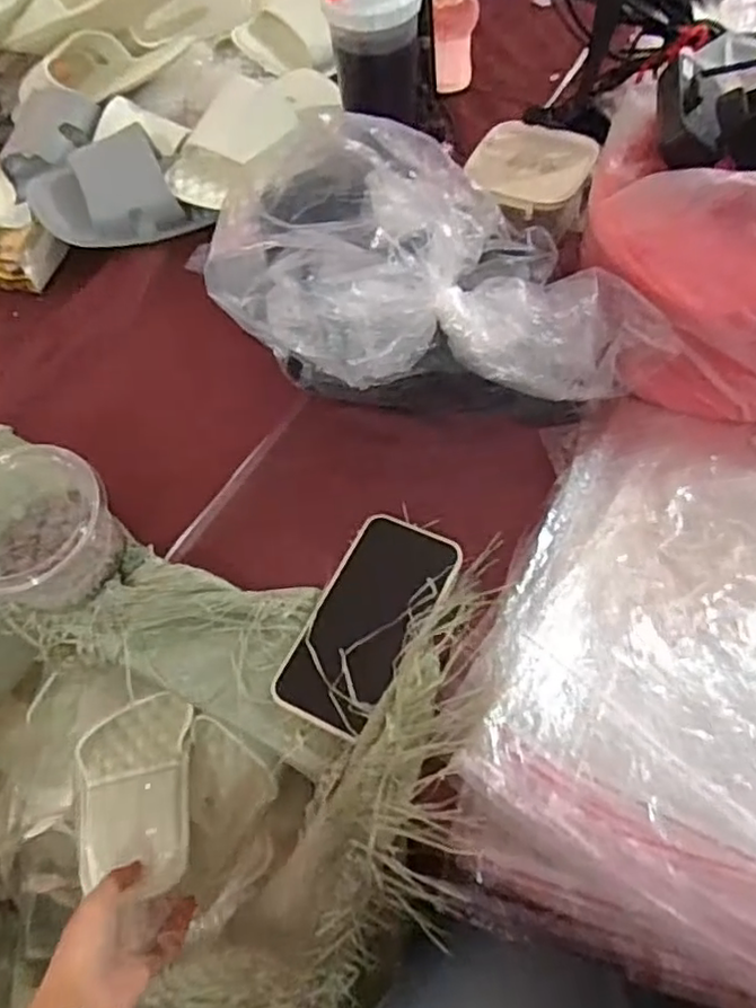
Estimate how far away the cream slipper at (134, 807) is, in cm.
62.9
